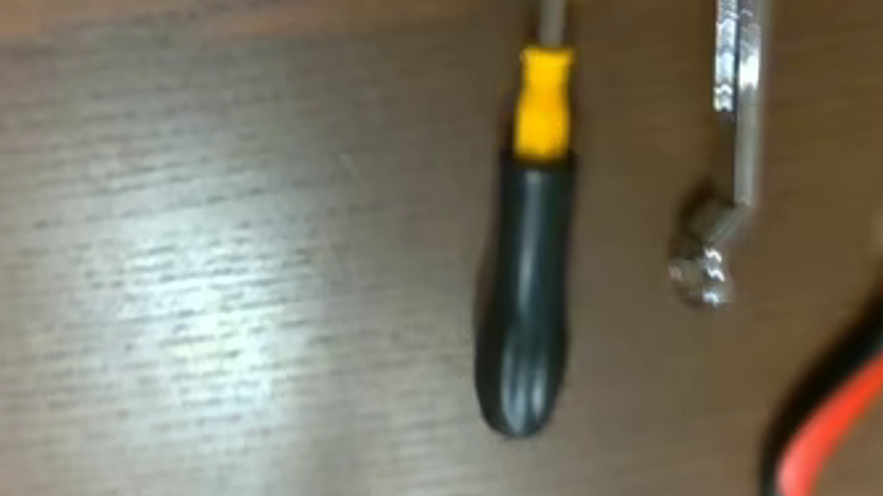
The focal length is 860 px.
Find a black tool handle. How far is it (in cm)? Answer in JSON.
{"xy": [523, 322], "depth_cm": 20.6}
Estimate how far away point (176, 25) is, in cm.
18.5
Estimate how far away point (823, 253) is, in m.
0.221
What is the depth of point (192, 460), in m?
0.242
